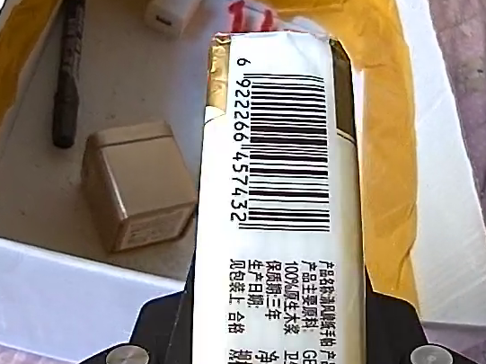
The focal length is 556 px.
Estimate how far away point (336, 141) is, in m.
0.083
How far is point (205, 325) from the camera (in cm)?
7.0
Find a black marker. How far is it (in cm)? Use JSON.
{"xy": [69, 77], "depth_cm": 32.4}
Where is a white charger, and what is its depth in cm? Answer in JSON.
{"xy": [174, 6], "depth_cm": 39.0}
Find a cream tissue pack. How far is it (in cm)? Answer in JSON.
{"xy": [276, 233], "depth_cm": 7.6}
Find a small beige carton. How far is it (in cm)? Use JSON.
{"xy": [141, 184], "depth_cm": 26.2}
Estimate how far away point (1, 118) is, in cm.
26.9
